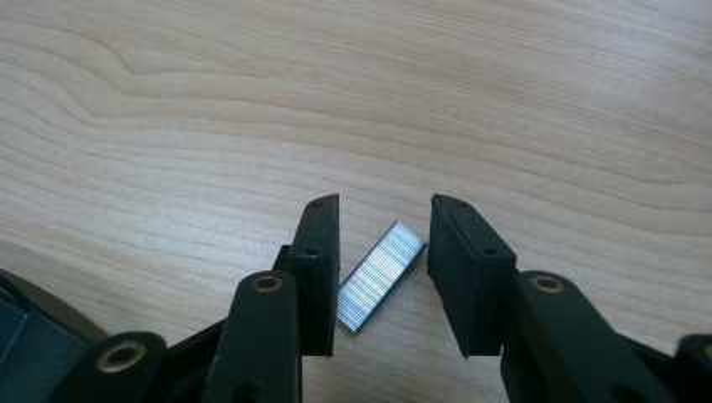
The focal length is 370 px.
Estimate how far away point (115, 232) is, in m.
0.129
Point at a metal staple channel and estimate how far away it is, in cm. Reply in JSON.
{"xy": [392, 256], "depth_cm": 11.2}
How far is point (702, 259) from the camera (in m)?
0.117
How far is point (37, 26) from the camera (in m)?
0.172
